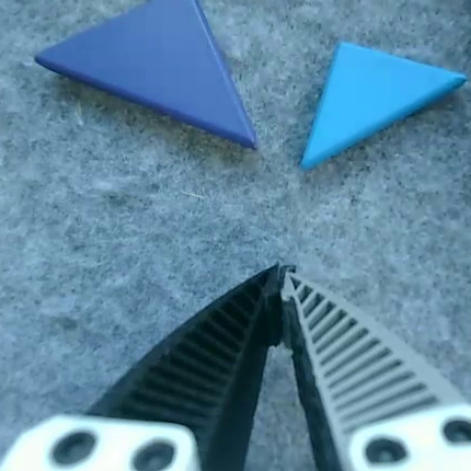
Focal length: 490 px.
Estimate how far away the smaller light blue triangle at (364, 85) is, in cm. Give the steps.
Physical size ≈ 2.4 cm
Endpoints: (341, 43), (386, 126)
Size in the image = √((386 − 341)² + (126 − 43)²) = 94 px
Depth = focal length × physical size / size in the image = 490 × 2.4 / 94 = 12.5 cm
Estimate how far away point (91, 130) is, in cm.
14.0
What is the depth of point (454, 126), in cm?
13.3
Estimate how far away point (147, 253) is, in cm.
13.6
